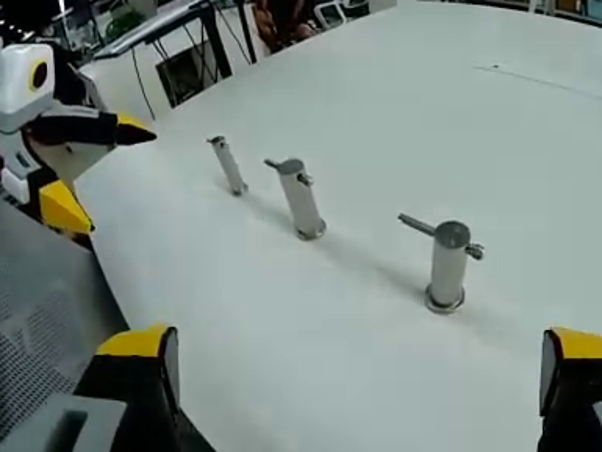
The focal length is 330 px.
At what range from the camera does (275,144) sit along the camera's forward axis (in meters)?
0.385

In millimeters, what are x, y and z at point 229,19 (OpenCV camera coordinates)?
(-516, -1326, 1843)

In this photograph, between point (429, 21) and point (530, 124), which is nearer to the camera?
point (530, 124)

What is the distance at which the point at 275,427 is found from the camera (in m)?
0.169

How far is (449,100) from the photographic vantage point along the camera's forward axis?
0.368m

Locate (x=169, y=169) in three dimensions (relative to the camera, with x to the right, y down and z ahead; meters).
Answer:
(-0.175, -0.070, 0.412)

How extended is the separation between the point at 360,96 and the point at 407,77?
8.8 cm

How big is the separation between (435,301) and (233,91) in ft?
1.693

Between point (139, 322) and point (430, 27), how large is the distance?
0.799 metres

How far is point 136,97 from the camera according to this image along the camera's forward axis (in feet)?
5.896

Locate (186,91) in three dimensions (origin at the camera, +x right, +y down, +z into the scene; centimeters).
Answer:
(-93.2, -102.8, 237.0)

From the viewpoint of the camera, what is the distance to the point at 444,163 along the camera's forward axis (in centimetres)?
28.9

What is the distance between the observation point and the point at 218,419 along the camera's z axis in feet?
0.585

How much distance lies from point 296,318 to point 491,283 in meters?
0.133

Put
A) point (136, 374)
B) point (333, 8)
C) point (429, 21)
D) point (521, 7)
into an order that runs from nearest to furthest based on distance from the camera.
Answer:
1. point (136, 374)
2. point (429, 21)
3. point (333, 8)
4. point (521, 7)

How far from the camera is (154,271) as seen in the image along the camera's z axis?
286 millimetres

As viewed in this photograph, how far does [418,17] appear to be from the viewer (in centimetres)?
72.2

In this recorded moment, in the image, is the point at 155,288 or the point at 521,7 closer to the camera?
the point at 155,288

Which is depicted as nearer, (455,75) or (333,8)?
(455,75)

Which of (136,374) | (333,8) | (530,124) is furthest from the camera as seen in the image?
(333,8)

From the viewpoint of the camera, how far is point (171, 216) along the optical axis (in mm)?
338

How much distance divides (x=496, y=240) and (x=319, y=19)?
240.8cm

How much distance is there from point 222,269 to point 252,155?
0.543 feet
